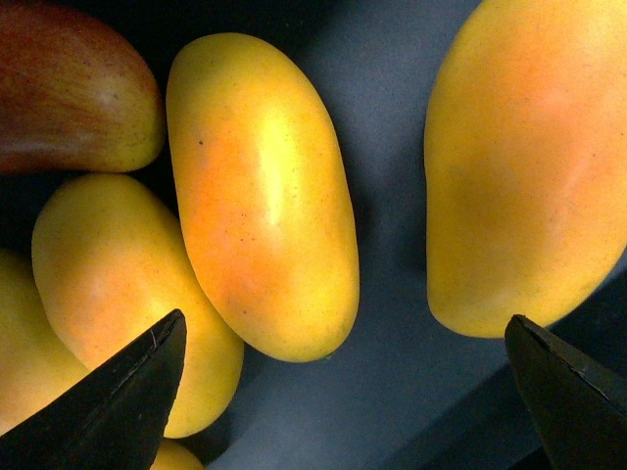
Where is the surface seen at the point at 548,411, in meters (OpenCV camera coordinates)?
(0.051, 0.038, 0.085)

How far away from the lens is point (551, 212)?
4.23 inches

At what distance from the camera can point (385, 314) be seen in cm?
18.6

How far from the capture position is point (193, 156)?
0.408 ft

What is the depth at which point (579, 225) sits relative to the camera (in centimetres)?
10.7

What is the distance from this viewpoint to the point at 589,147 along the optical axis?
0.100 metres

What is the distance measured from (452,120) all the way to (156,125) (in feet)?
0.345

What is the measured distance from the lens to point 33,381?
0.538 feet

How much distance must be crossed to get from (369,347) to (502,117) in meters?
0.124

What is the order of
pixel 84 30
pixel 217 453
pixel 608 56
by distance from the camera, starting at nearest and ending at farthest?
pixel 608 56
pixel 84 30
pixel 217 453

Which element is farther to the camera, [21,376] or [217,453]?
[217,453]

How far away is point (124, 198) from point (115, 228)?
13mm

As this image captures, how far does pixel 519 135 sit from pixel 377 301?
101 mm

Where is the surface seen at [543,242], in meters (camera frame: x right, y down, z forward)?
(0.065, 0.001, 0.110)

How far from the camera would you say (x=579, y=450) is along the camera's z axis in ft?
0.251

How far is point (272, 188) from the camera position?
11.9 centimetres

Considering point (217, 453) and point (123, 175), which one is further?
point (217, 453)
